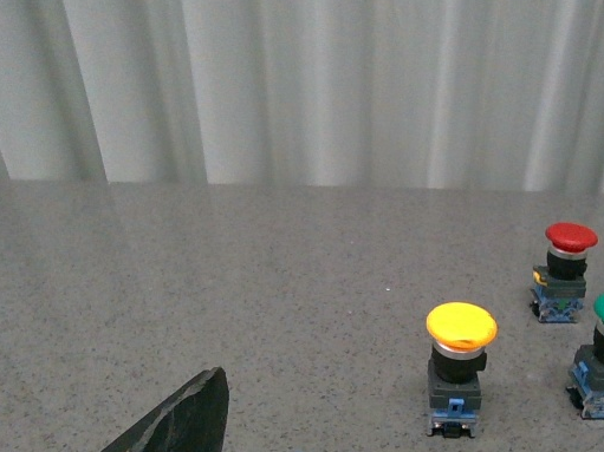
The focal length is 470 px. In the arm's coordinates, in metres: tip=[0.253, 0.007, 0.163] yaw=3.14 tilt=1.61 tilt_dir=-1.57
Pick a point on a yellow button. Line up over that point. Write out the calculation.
Yellow button: at (461, 326)
Going straight down, the gripper lands: below the image
Offset right in the image ≈ 0.042 m
Offset up in the image ≈ 0.135 m
Image right, in the arm's axes = (cos(yaw), sin(yaw)) = (cos(3.14), sin(3.14)) = (-1.000, 0.002)
Image up, in the arm's axes = (-sin(yaw), cos(yaw)) = (-0.002, -1.000)
Move = offset right × image right + offset up × image up = 0.042 × (-1.000, 0.002) + 0.135 × (-0.002, -1.000) = (-0.042, -0.135) m
Target = tip + move = (0.253, 0.007) + (-0.042, -0.135) = (0.211, -0.128) m
Length of the move = √((-0.042)² + (-0.135)²) = 0.141 m
Lined up before the move (within 0.02 m)? 0.141 ≥ 0.02, so no
